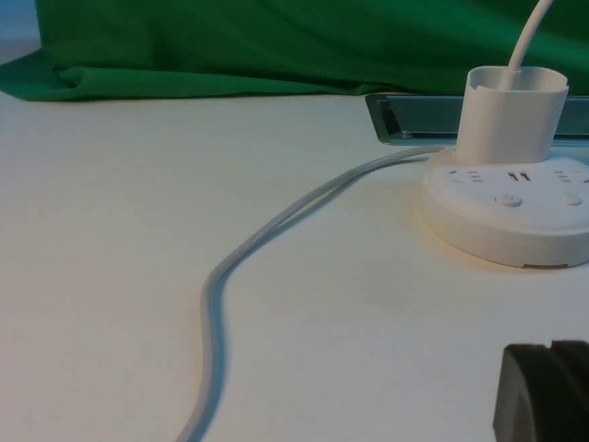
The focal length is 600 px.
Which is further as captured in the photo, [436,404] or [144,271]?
[144,271]

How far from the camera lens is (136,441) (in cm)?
27.5

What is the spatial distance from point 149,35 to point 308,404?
16.35 inches

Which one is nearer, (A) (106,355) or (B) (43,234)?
(A) (106,355)

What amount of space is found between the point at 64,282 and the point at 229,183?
0.149 metres

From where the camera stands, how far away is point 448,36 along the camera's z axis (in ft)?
1.961

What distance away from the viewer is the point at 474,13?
1.961 ft

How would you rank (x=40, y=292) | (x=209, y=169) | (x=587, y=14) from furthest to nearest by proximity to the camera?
(x=587, y=14) → (x=209, y=169) → (x=40, y=292)

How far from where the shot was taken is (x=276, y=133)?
1.798 feet

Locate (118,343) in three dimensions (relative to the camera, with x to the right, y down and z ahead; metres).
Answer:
(-0.094, 0.066, 0.327)

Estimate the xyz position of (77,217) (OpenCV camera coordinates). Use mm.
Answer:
(-151, -2, 428)

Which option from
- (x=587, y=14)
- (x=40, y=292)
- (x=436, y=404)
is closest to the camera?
(x=436, y=404)

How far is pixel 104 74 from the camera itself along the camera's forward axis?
0.584 m

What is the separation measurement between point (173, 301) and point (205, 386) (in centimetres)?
7.1

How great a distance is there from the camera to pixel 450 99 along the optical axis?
61.8 centimetres

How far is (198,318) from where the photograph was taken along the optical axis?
0.343 m

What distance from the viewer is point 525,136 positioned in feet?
1.409

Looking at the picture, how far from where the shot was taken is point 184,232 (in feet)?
1.359

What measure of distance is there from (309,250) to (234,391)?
126mm

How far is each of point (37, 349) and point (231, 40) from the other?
1.213 feet

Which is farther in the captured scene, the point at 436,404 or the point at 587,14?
the point at 587,14

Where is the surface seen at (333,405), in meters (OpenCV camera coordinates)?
(0.019, 0.090, 0.292)

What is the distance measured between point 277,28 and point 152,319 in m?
0.352
